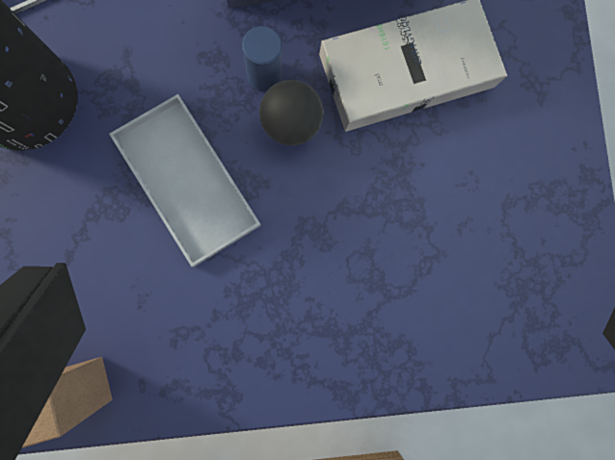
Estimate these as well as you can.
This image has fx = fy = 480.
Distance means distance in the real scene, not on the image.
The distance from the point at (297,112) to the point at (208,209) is 9 centimeters.
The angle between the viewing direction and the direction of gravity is 7 deg.
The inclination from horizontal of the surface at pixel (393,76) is 0 deg.
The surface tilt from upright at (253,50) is 90 deg.
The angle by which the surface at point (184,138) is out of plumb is 90 deg.
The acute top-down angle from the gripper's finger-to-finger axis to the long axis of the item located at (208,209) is 57 deg.
